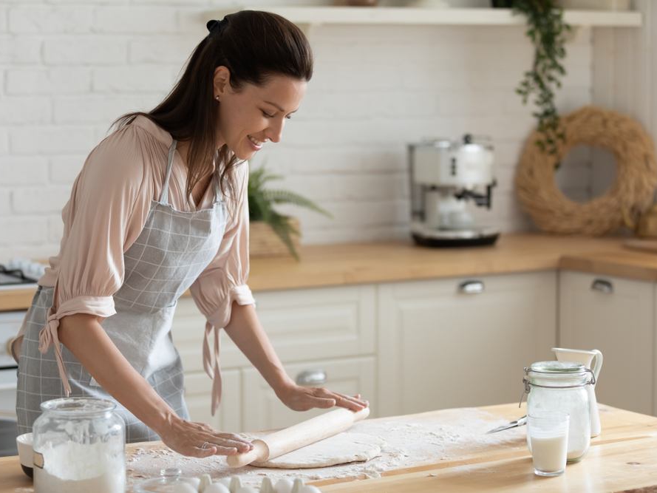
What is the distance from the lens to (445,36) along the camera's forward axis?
4011 millimetres

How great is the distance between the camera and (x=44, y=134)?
3.42 meters

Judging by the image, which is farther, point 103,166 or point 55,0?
point 55,0

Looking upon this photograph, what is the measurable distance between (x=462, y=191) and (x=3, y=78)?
166 centimetres

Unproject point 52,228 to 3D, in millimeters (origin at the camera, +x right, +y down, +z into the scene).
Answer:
(-940, -63, 3451)

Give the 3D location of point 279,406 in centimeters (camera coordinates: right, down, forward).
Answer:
(-15, 50, 314)

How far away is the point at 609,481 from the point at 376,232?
2.54m

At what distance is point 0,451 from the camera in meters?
2.71

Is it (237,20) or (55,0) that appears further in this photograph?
(55,0)

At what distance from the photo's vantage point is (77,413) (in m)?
1.35

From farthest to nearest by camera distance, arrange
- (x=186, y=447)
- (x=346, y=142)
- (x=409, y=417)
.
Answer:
(x=346, y=142)
(x=409, y=417)
(x=186, y=447)

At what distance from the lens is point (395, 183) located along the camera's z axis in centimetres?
399

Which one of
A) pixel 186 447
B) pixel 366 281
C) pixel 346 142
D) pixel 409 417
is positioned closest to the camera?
pixel 186 447

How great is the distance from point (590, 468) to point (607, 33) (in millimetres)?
3031

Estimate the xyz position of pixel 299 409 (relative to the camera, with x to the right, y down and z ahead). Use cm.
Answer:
(-5, 30, 190)

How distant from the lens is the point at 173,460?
5.31ft

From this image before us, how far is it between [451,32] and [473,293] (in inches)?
46.9

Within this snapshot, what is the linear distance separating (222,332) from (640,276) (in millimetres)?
1309

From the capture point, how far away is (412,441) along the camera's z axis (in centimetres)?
172

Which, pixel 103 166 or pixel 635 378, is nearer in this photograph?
pixel 103 166

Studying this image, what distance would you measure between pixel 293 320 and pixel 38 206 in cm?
100

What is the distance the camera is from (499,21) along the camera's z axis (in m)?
3.82

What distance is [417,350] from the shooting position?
3335 millimetres
